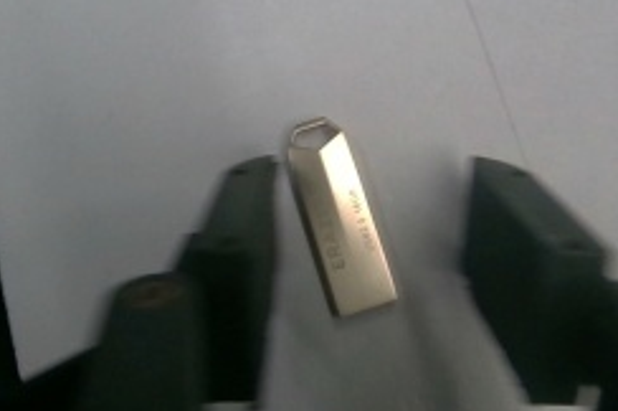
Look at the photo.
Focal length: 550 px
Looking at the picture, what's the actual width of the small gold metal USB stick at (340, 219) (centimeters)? I'd estimate 1.3cm.
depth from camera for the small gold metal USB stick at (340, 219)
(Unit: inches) I'd say 4.3in.
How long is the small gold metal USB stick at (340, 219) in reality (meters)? Roughly 0.039m.
